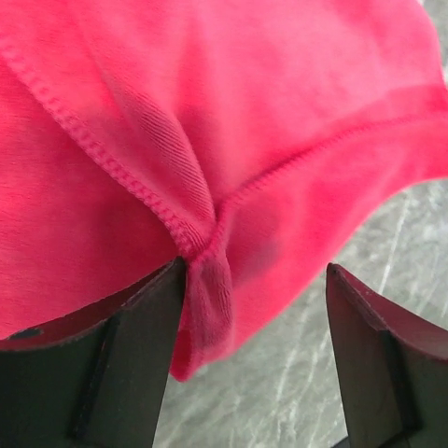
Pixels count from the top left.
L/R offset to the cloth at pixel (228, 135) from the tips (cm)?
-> left: 1.5 cm
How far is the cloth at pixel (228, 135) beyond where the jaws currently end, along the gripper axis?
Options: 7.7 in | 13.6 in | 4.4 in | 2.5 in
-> 2.5 in
